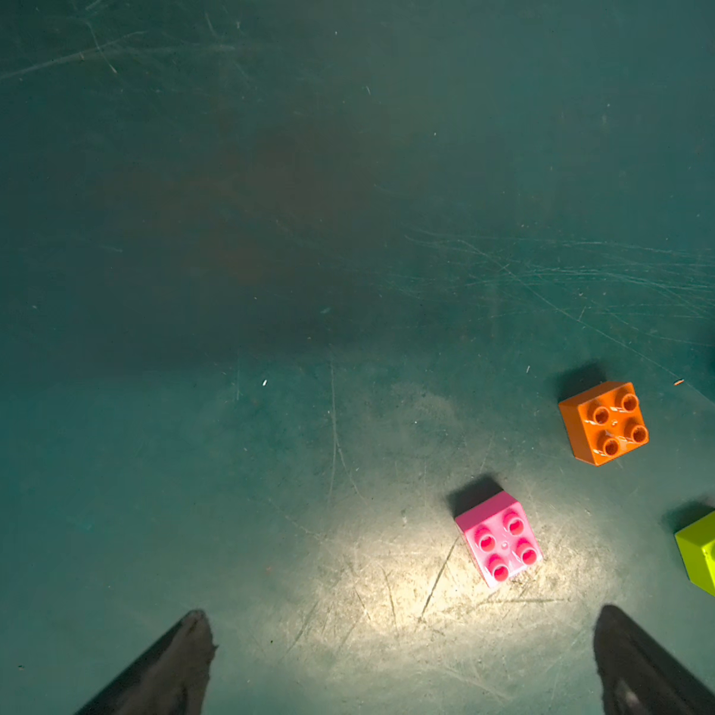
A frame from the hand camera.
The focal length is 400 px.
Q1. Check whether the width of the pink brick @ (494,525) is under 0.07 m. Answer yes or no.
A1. yes

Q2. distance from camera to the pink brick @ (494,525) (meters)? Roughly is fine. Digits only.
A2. 0.20

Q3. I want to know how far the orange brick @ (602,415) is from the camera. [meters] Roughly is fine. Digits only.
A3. 0.20

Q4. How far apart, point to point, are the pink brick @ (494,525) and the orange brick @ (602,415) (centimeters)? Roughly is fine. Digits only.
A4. 7

